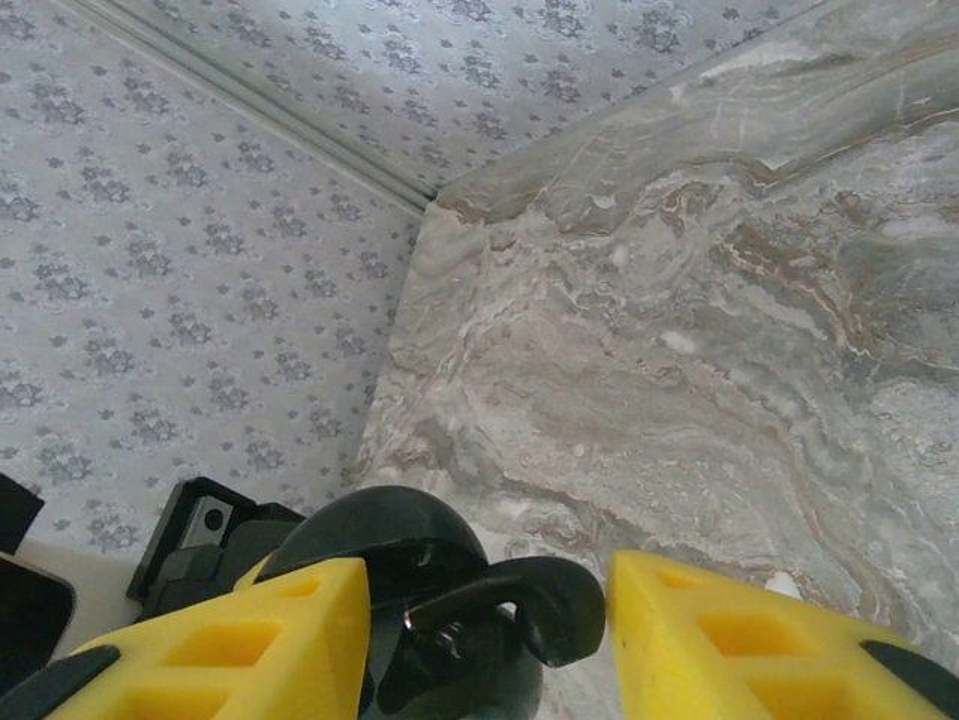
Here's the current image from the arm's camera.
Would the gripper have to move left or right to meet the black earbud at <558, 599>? Right
